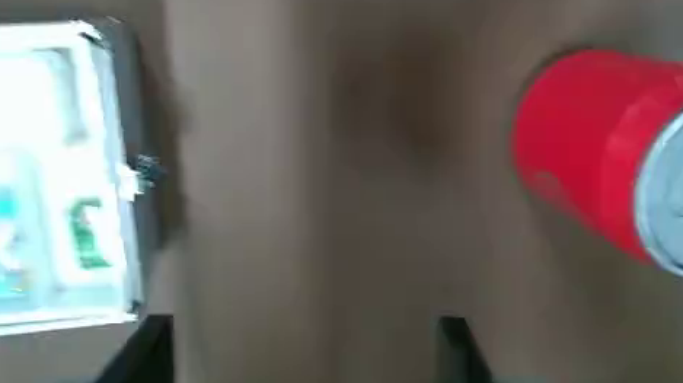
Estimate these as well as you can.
<question>fingertips to the trash can @ column 642, row 175, forward component along the gripper's axis only?</question>
<answer>~299 millimetres</answer>
